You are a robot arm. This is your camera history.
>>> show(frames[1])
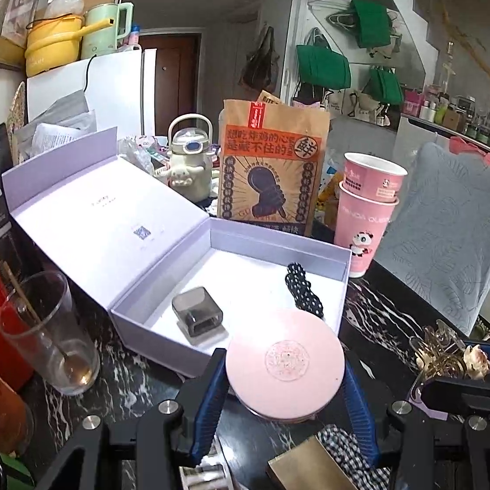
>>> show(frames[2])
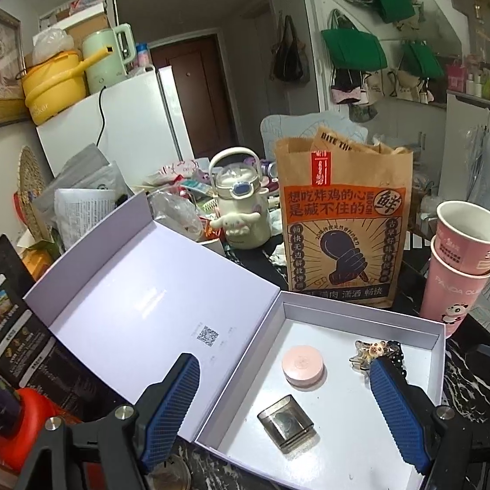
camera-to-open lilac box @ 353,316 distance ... 33.6 cm.
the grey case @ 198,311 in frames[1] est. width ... 4.5 cm.
